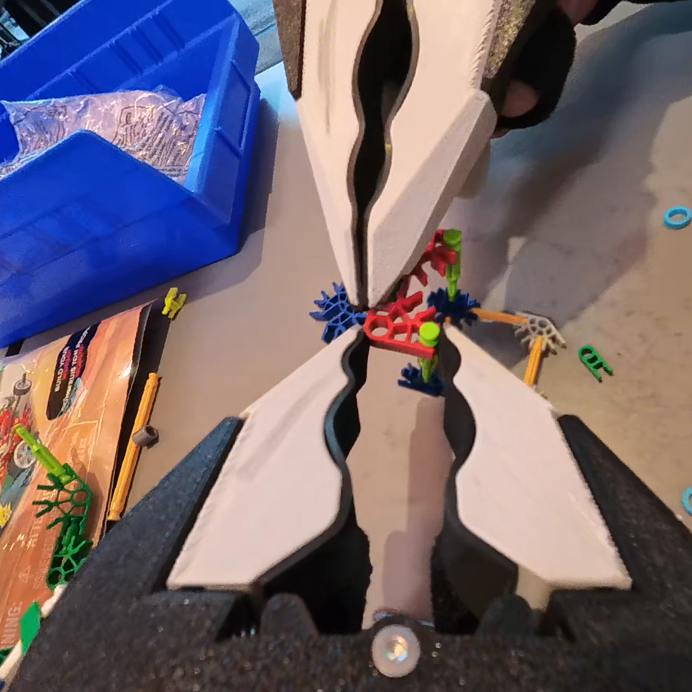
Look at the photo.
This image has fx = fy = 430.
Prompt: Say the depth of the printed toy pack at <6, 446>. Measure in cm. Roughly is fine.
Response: Approx. 32 centimetres

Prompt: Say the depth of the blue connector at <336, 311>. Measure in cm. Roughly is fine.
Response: Approx. 23 centimetres

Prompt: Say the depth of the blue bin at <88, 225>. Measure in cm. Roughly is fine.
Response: Approx. 28 centimetres

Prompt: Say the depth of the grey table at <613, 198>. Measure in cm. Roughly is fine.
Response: Approx. 18 centimetres

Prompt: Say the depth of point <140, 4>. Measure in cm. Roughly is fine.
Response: Approx. 37 centimetres

